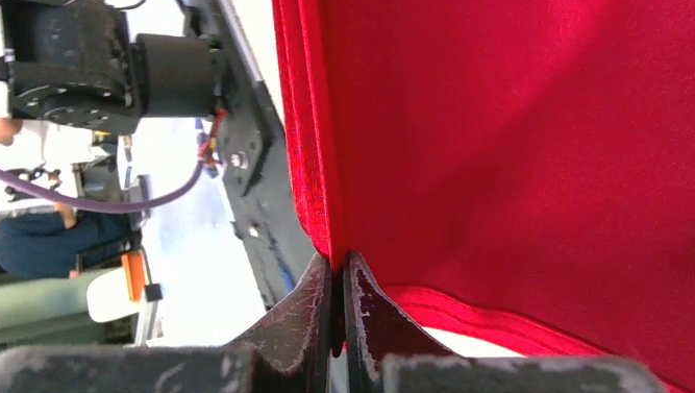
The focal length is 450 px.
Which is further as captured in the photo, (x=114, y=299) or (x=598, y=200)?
(x=114, y=299)

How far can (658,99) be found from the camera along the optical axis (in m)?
0.125

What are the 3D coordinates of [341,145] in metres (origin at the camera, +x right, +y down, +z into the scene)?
(-0.002, -0.017, 0.152)

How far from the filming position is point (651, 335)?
0.437 feet

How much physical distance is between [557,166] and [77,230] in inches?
114.11

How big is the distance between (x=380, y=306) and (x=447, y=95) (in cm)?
9.1

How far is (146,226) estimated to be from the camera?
788mm

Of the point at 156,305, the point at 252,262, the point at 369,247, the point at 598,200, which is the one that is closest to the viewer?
the point at 598,200

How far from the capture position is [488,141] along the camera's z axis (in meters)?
0.158

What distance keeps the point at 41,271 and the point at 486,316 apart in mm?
2951

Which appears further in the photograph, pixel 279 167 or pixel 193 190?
pixel 193 190

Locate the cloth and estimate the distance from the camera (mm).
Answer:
[557,123], 143 mm

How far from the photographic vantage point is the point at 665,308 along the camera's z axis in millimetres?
129

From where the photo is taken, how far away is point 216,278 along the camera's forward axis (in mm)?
459

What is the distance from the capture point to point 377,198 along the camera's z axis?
0.163 metres

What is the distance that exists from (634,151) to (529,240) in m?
0.043

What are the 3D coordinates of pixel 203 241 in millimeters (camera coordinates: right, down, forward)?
(-155, 48, 487)

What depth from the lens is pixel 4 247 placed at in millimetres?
2381
